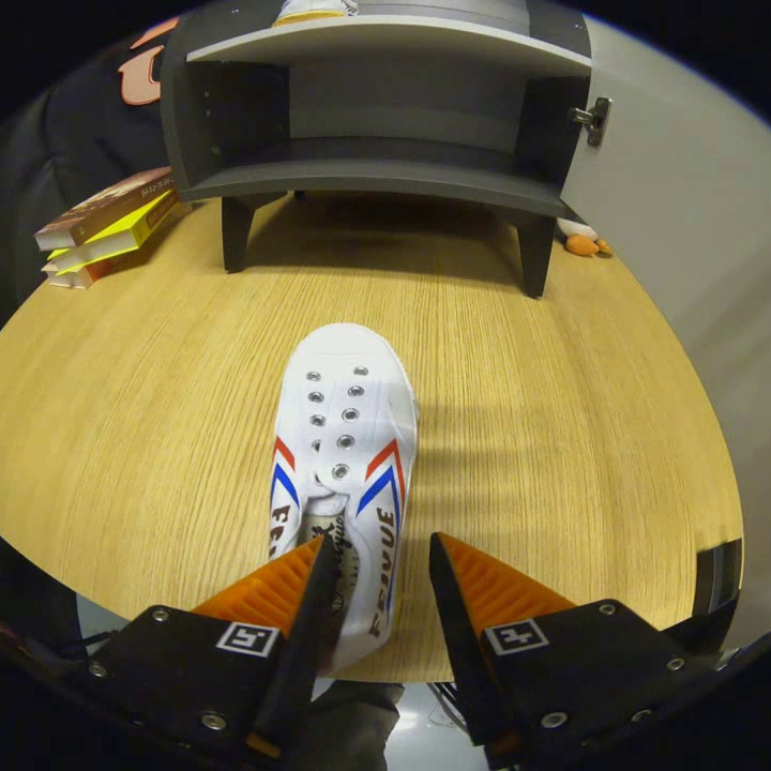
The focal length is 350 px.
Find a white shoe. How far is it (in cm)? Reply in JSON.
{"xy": [345, 451], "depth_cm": 15.8}
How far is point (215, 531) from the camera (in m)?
0.171
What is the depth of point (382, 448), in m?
0.160
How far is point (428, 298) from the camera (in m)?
0.286
